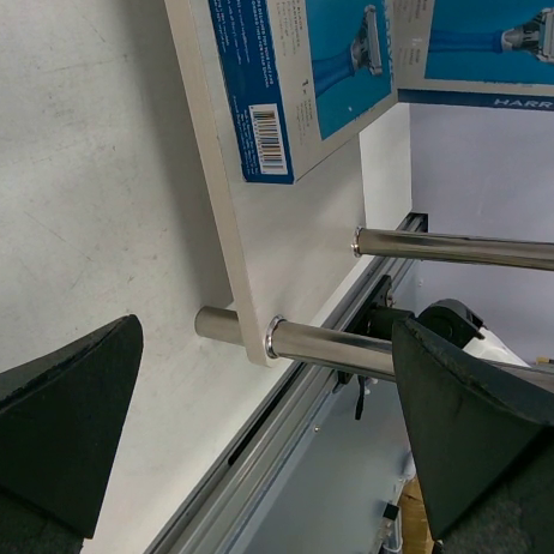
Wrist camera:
Sideways adjustment for the box at (303,43)?
Answer:
For the box at (303,43): 13 millimetres to the right.
How far should I advance the hand so its fingertips are level with the box at (303,43)?
Answer:
Close to 171 millimetres.
